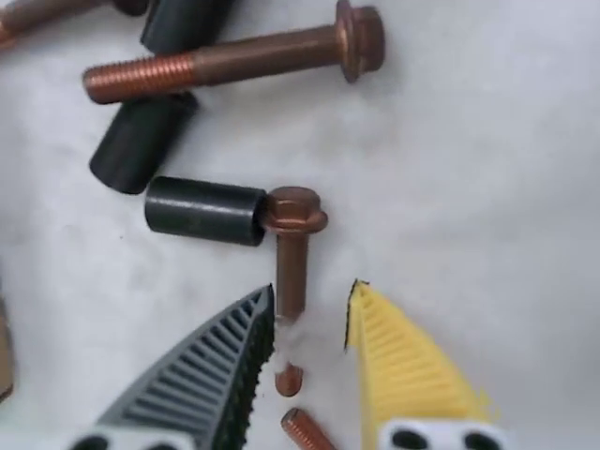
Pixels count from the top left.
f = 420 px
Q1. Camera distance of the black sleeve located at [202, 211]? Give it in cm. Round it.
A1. 13 centimeters

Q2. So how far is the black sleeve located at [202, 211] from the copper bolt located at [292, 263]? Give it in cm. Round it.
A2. 3 centimeters

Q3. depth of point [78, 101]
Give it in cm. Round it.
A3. 14 centimeters

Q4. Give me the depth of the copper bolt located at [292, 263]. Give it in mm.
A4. 133 millimeters

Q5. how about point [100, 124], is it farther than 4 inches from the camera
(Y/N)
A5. Y

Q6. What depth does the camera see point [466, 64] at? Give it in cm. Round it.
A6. 12 centimeters

